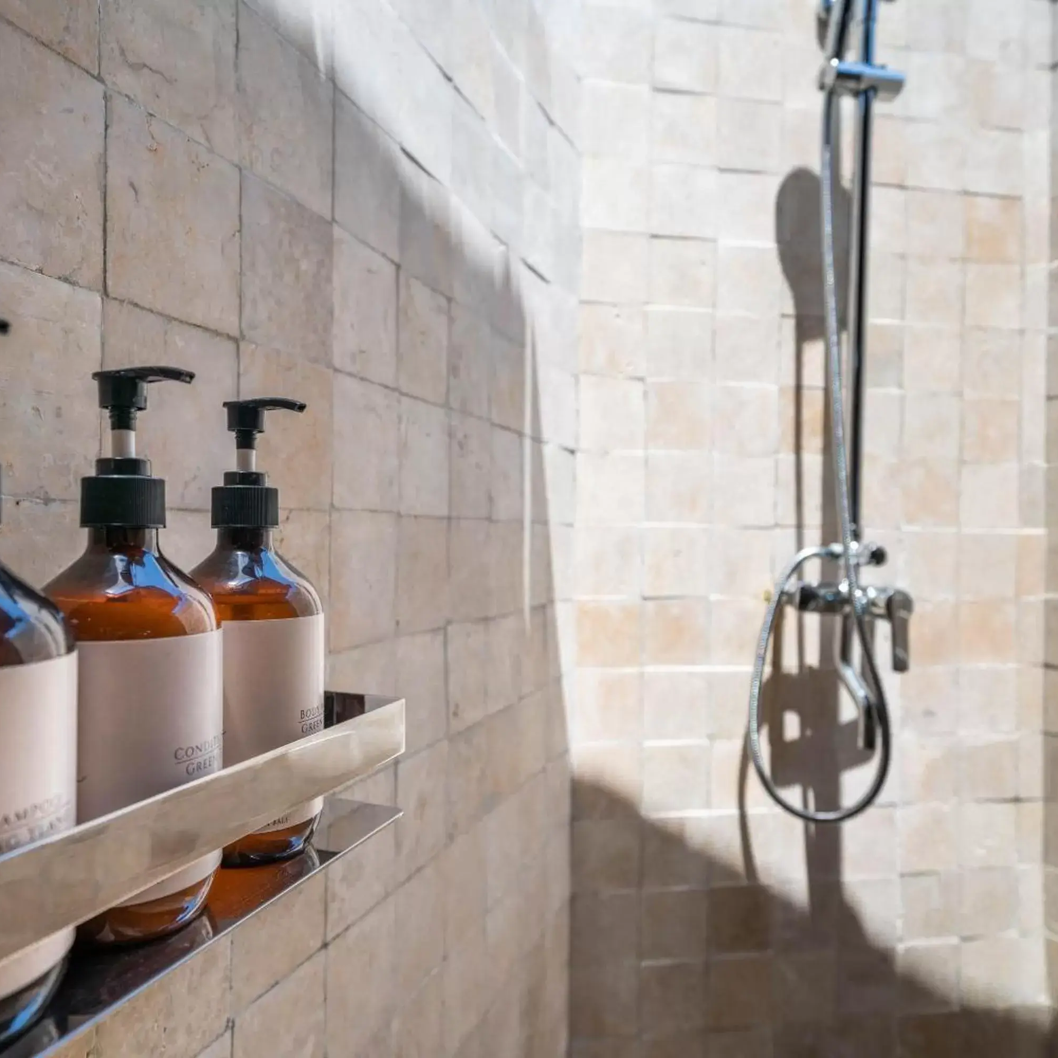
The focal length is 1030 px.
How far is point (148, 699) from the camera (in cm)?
37.7
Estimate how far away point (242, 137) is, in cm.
59.3
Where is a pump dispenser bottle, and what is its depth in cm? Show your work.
Pixel: (139, 658)
Opposite edges: (125, 368), (154, 935)
Apparent size = sqrt((154 - 125)^2 + (935 - 368)^2) = 568 px
Physical size: about 21.3 cm
Distance = focal length * physical size / apparent size = 1030 * 21.3 / 568 = 38.6 cm
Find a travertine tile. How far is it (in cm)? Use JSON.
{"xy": [11, 365], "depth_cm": 44.7}
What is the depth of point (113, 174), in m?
0.50
